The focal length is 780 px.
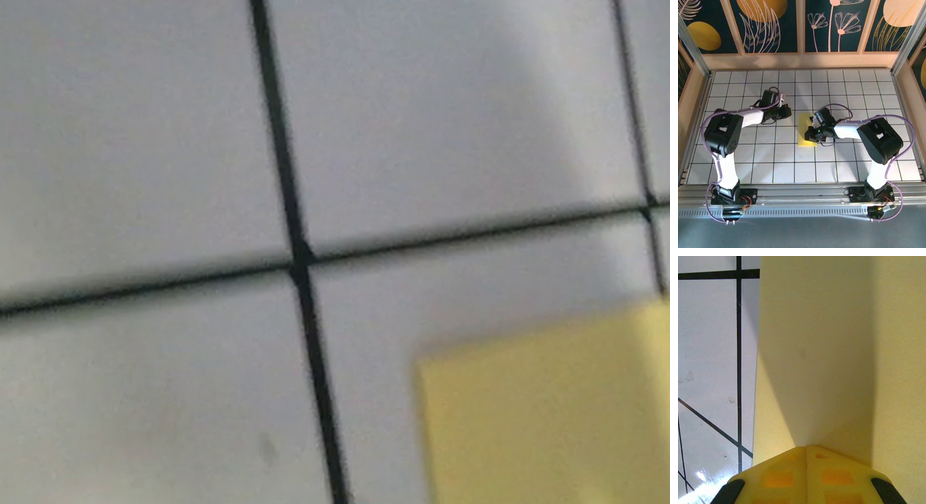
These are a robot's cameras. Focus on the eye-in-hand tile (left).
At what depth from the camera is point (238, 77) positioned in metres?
0.126

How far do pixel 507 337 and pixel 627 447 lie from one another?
1.78 inches

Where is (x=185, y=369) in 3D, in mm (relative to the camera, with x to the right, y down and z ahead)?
(-22, 18, 116)

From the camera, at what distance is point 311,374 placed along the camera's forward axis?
5.05 inches

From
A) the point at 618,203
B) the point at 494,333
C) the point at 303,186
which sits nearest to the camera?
the point at 303,186

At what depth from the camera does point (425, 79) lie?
0.489ft

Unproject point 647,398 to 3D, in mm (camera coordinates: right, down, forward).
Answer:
(73, 34, 179)

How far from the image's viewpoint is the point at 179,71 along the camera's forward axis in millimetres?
121

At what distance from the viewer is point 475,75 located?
157mm

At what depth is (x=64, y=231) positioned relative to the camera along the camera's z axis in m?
0.108

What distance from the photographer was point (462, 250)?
150 millimetres

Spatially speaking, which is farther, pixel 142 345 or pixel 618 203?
pixel 618 203

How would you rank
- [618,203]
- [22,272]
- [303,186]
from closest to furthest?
[22,272]
[303,186]
[618,203]

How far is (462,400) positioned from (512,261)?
31 millimetres

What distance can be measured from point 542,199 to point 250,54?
0.236 feet

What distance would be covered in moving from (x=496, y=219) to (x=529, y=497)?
2.21 inches

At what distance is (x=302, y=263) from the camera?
12.9cm

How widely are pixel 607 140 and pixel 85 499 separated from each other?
0.446 ft

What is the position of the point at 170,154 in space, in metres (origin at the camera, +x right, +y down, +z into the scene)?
(-0.025, -0.015, 0.118)

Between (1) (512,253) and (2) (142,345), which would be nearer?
(2) (142,345)

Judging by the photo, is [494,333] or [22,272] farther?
[494,333]

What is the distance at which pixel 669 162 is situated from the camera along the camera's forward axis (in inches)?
7.59

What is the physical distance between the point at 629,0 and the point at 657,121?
3.0cm
